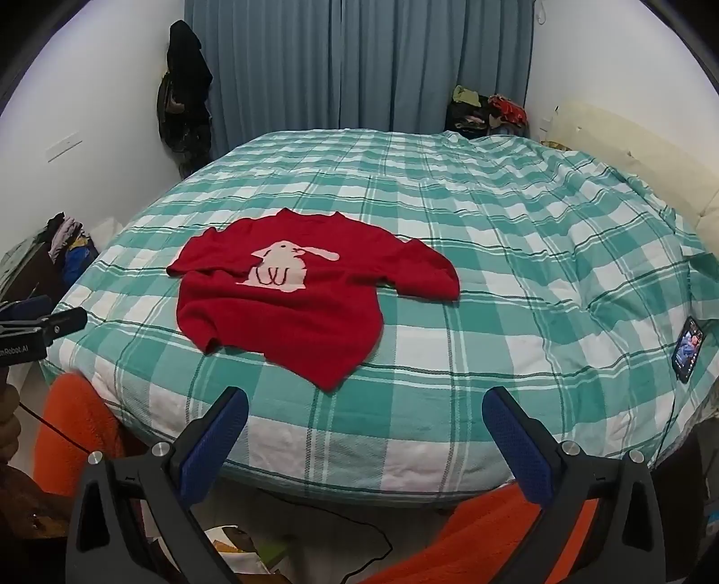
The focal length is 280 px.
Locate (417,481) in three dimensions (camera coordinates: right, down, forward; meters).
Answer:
(0.065, 0.211, 0.287)

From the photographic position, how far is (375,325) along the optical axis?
399 millimetres

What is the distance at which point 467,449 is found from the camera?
29.0cm

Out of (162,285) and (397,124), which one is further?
(397,124)

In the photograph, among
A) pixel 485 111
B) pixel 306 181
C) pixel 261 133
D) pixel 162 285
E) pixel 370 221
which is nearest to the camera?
pixel 162 285

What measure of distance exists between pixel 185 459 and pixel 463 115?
2.51 m

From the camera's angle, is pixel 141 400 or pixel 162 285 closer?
pixel 141 400

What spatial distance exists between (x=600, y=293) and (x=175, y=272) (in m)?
0.91

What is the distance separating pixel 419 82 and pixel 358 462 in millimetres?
2458

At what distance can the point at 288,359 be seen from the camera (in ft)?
1.14

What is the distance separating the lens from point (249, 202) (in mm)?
706

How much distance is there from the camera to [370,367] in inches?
13.98

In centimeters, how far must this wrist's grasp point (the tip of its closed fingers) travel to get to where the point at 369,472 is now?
22.9

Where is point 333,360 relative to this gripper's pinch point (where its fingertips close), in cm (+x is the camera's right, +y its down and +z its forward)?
(-4.0, 3.1, 22.1)

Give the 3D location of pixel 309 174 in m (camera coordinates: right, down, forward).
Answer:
(-0.182, -0.455, 0.852)

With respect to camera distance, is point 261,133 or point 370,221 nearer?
point 370,221

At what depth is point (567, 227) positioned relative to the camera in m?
0.60

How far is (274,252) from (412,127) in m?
2.08

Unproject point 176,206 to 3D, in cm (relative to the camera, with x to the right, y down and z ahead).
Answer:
(-62.9, -34.2, 73.5)

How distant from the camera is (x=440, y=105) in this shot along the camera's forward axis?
175.2 cm

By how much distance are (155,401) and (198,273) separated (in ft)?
0.79

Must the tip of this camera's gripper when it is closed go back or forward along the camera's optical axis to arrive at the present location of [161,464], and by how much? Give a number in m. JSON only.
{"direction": "back", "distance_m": 0.070}

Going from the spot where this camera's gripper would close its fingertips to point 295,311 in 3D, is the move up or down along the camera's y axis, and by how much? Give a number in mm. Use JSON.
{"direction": "up", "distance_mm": 32}

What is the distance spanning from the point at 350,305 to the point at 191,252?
0.39 metres

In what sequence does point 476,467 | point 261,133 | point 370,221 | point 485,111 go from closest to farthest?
point 476,467 → point 370,221 → point 485,111 → point 261,133

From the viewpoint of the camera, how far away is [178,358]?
1.114ft

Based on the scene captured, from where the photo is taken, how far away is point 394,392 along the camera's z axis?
1.085 feet
